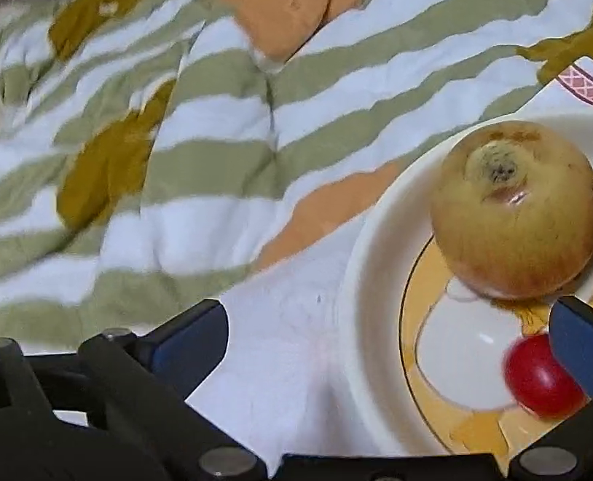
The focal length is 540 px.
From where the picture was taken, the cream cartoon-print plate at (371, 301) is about 21.8cm away.
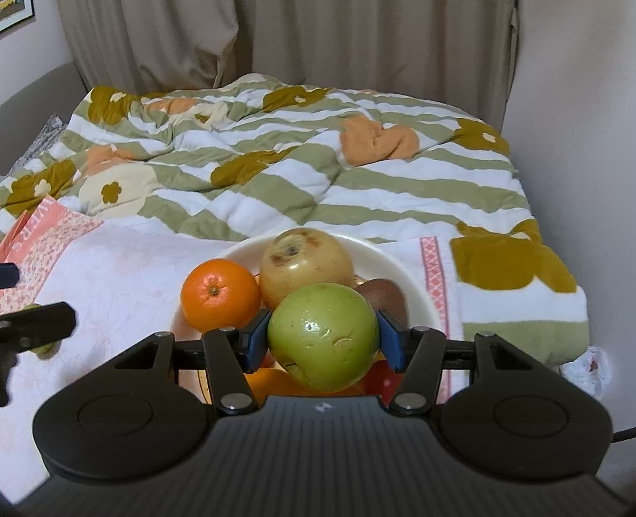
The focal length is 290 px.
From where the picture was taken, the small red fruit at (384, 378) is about 16.8cm away.
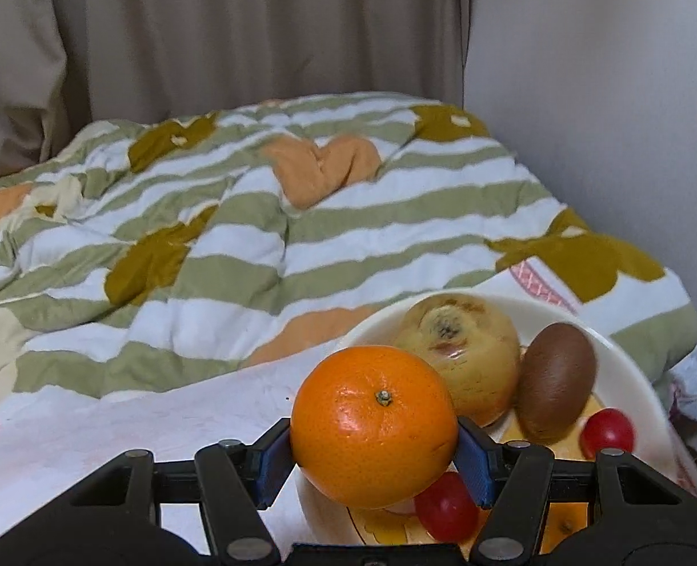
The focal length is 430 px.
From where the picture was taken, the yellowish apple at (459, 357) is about 18.6cm away.
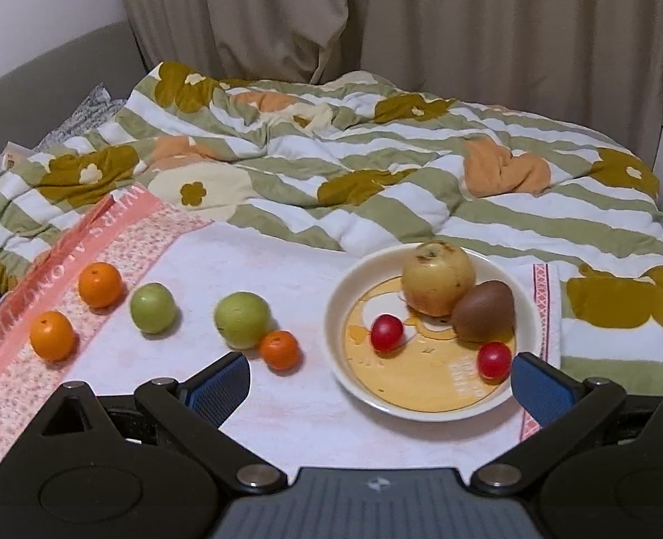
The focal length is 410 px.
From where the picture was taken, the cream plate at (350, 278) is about 40.7cm away.
